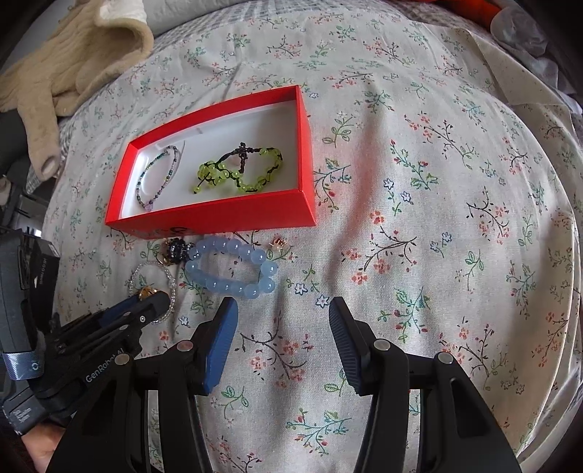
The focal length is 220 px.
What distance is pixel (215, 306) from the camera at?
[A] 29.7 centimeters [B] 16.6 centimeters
[B]
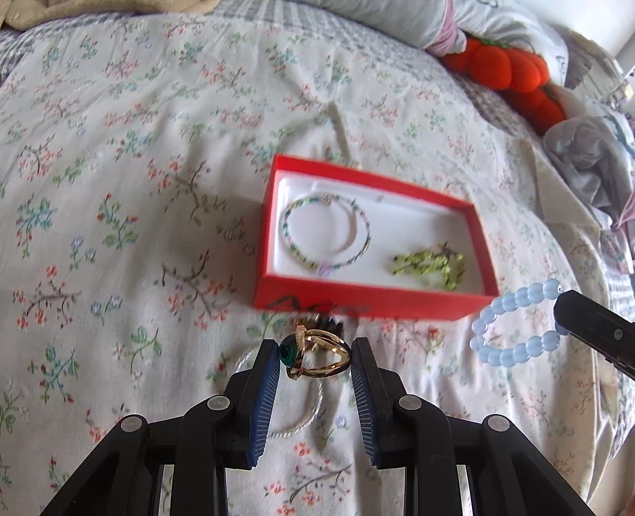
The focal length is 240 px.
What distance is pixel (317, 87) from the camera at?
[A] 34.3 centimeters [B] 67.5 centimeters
[A]
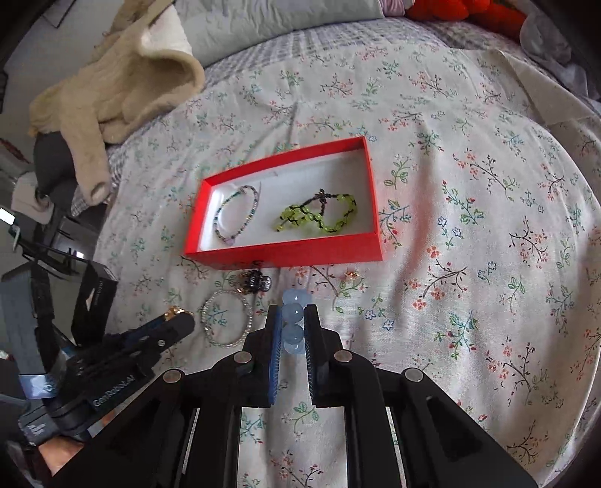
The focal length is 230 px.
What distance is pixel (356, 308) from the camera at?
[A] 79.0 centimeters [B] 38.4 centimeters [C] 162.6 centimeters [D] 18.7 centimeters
[D]
